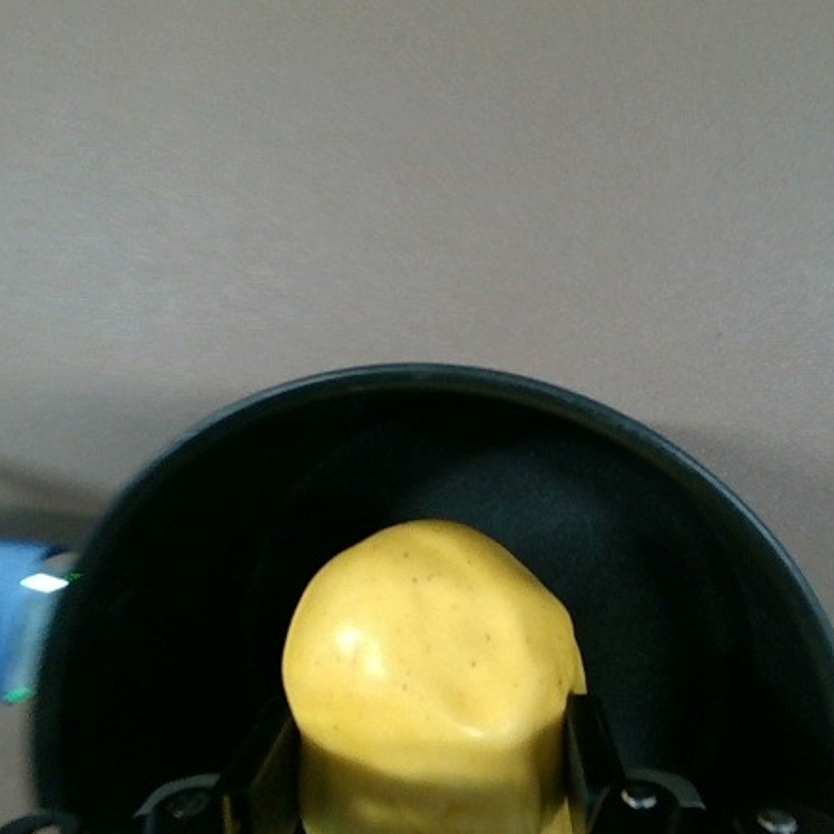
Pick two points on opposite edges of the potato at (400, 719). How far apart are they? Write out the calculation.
Actual size ≈ 5.1 cm
Edges: (293, 719), (565, 719)
Apparent size = 565 - 293 = 272 px
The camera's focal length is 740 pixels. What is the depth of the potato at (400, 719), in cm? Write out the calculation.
Distance = focal length · actual size / apparent size = 740 · 5.1 / 272 = 13.9 cm
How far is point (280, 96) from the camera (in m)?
0.222
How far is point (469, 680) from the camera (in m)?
0.133
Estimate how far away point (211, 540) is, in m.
0.201
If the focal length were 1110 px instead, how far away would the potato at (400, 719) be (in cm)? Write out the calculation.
Distance = focal length · actual size / apparent size = 1110 · 5.1 / 272 = 20.8 cm
